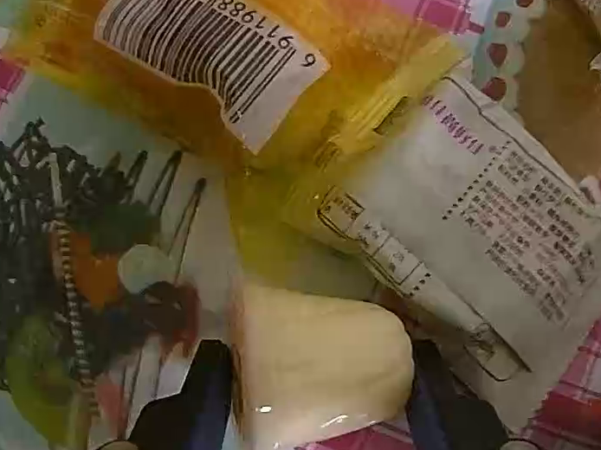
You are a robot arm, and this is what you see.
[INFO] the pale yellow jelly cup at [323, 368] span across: 3.5 centimeters
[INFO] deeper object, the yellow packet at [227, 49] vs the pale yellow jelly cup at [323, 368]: the yellow packet
